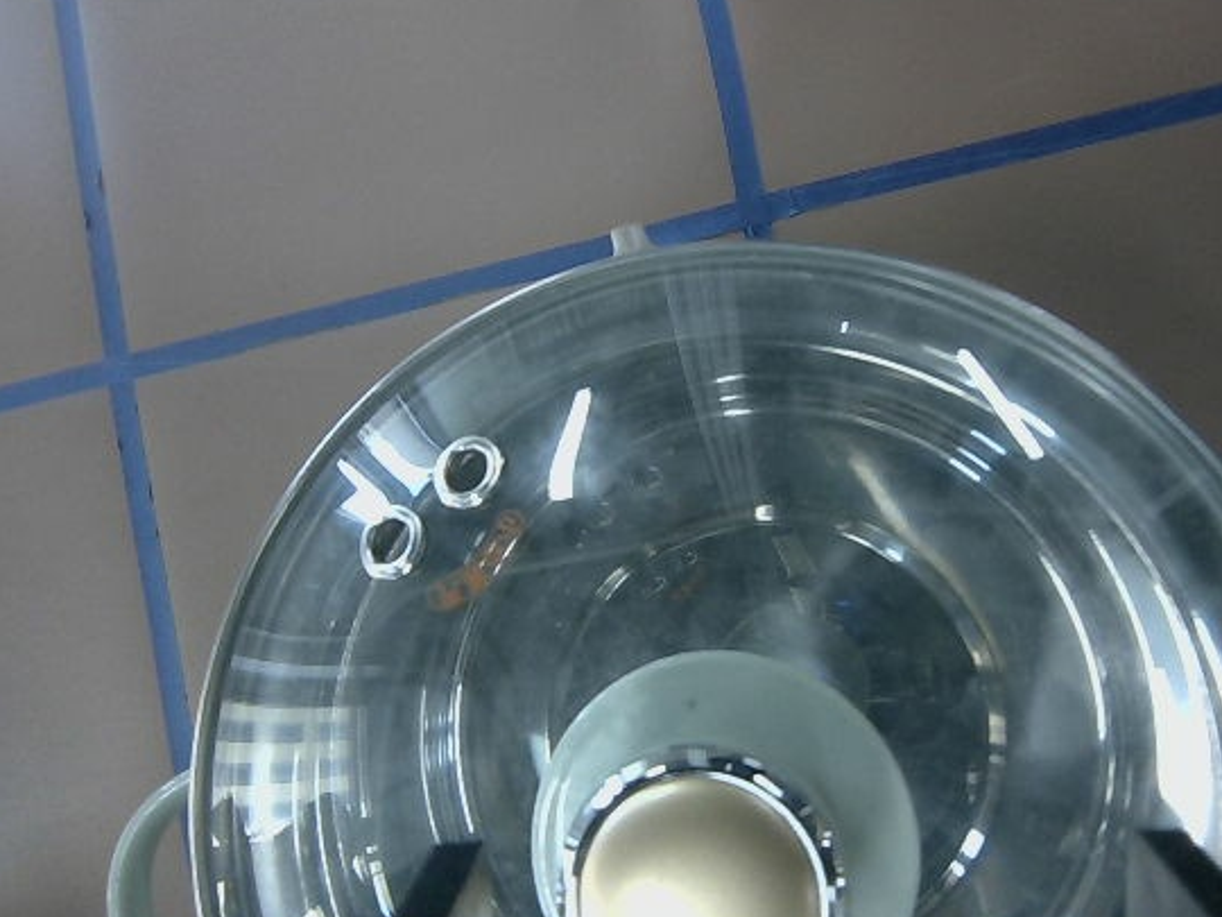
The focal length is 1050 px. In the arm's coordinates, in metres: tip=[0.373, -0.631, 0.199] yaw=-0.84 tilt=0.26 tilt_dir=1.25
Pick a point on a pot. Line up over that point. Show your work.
Pot: pixel (675, 675)
Spot straight below the gripper: (801, 859)
Offset right in the image ≈ -0.022 m
Offset up in the image ≈ 0.026 m
Image right, in the arm's axes = (cos(yaw), sin(yaw)) = (cos(-0.84), sin(-0.84)) = (0.667, -0.745)
Image up, in the arm's axes = (-sin(yaw), cos(yaw)) = (0.745, 0.667)
Move = offset right × image right + offset up × image up = -0.022 × (0.667, -0.745) + 0.026 × (0.745, 0.667) = (0.005, 0.034) m
New position = tip + move = (0.373, -0.631) + (0.005, 0.034) = (0.378, -0.597) m
Length of the move = √(0.005² + 0.034²) = 0.034 m
Lined up already (within 0.02 m)? 0.034 ≥ 0.02, so no
